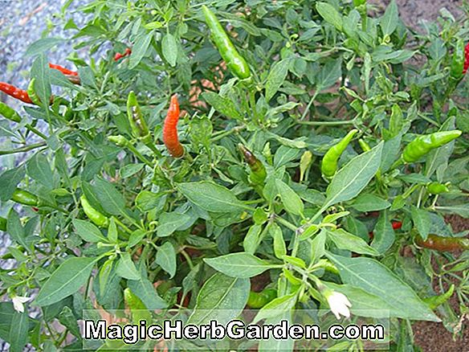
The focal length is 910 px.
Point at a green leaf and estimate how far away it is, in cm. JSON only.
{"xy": [383, 286], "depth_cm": 49.6}
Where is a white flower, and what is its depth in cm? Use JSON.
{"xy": [338, 304], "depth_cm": 47.0}
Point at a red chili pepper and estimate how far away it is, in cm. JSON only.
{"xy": [173, 129], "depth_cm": 55.7}
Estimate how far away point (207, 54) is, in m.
0.712
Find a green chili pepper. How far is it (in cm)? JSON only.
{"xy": [226, 47], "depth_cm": 60.1}
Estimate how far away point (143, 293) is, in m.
0.566
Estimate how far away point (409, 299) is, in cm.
48.5
